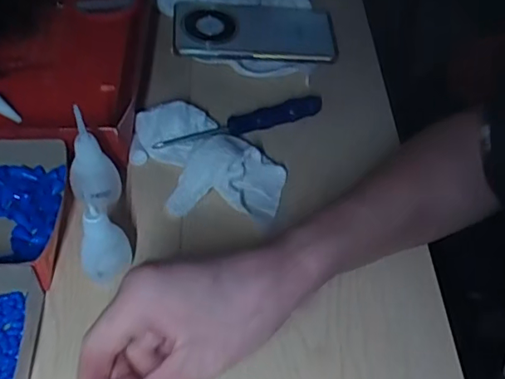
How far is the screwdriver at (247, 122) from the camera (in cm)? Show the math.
Edges: (157, 148), (322, 100)
Physical size across the view ≈ 15.2 cm
Size in pixels = √((322 - 157)² + (148 - 100)²) = 172 px
Focal length ≈ 550 px
Distance = focal length · physical size / size in pixels = 550 · 15.2 / 172 = 48.6 cm
